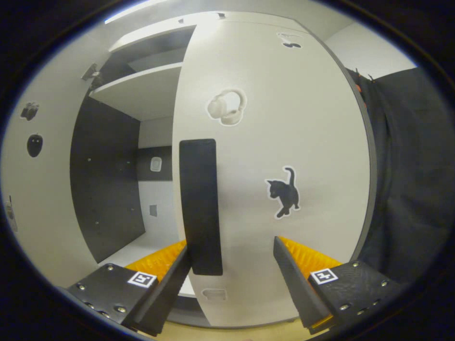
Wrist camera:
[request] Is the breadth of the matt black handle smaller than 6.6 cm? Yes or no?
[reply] Yes.
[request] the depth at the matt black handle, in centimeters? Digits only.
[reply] 11.7
